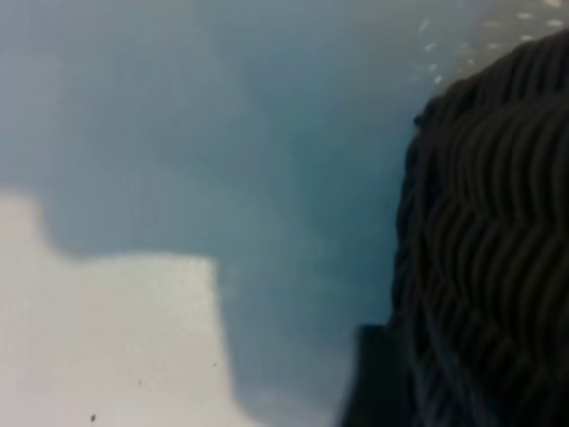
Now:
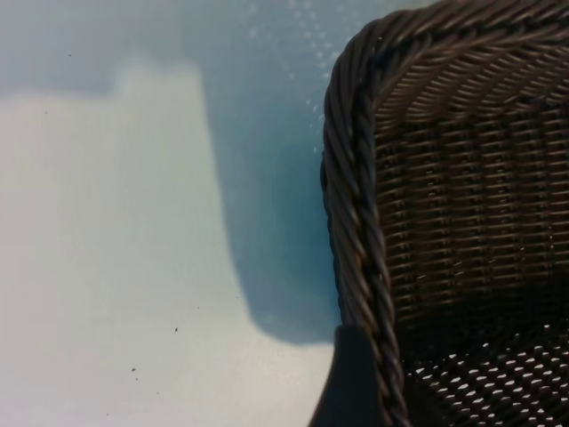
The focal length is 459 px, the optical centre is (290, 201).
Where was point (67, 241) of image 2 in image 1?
out of view
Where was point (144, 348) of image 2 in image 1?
out of view
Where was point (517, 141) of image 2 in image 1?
out of view
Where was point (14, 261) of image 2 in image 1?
out of view
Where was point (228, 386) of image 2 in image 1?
out of view
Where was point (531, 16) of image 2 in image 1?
out of view
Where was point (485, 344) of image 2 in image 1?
out of view
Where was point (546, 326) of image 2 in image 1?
out of view
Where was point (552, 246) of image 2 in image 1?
out of view
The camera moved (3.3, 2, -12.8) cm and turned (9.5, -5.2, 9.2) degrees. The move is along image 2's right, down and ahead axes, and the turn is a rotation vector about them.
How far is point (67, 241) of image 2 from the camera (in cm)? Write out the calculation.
Match in image 1: out of view, so can't triangulate
Estimated depth ≈ 21.0 cm
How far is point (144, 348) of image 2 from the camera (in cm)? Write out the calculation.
Match in image 1: out of view, so can't triangulate
Estimated depth ≈ 22.4 cm
